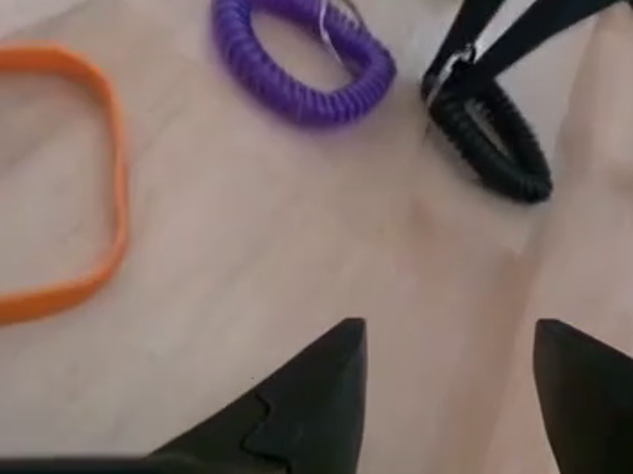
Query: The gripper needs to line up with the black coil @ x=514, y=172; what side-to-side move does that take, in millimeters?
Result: Right 26 mm.
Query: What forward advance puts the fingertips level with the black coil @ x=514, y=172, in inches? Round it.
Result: Roughly 3 in.
